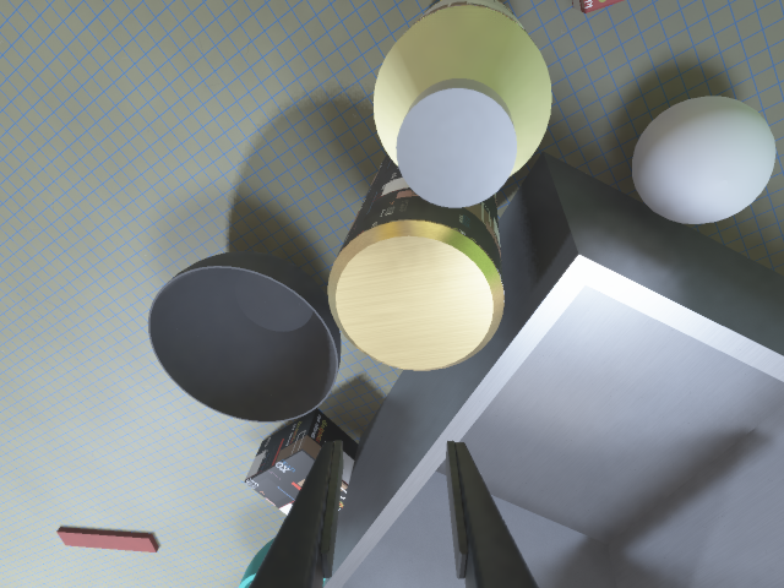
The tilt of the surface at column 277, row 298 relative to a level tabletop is 0 degrees.
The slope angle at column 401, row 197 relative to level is 90 degrees.
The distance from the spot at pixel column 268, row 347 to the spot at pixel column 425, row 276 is 203 mm.
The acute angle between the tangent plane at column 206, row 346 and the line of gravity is 27 degrees.
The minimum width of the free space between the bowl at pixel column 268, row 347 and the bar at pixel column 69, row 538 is 278 mm.
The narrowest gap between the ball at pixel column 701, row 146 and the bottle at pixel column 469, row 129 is 59 mm.
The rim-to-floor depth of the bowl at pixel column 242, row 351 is 57 mm.
